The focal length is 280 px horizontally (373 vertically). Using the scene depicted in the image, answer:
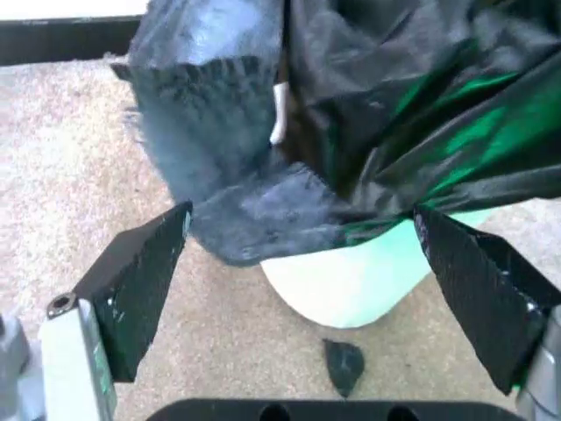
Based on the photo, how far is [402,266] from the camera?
0.225m

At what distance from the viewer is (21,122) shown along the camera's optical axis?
1.340 ft

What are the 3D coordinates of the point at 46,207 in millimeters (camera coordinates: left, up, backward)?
(289, 4, -352)

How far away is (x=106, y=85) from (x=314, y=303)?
42.8 cm

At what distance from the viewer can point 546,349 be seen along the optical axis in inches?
2.75

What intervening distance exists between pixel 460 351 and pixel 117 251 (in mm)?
382

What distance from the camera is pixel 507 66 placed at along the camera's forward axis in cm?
9.6

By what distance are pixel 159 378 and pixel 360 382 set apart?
21.0 centimetres

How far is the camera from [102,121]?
1.404ft

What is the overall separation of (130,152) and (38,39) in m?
0.226

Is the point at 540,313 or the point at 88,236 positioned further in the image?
the point at 88,236

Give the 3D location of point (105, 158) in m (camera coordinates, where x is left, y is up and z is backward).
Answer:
(0.243, 0.057, -0.397)

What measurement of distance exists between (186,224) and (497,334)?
0.370 feet

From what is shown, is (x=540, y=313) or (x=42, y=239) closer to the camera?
(x=540, y=313)

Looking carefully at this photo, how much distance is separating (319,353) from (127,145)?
0.341m

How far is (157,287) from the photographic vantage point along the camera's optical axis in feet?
0.313

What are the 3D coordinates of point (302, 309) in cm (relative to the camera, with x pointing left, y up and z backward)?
(-2.7, -8.0, -31.0)

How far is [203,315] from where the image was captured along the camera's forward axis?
31.5cm

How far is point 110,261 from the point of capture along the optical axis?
8.3 centimetres

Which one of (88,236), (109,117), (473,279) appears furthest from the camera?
(109,117)

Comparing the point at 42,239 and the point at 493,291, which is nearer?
the point at 493,291

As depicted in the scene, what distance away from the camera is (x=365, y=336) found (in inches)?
12.96

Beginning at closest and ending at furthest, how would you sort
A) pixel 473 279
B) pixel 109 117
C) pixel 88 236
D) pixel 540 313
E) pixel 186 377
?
1. pixel 540 313
2. pixel 473 279
3. pixel 186 377
4. pixel 88 236
5. pixel 109 117
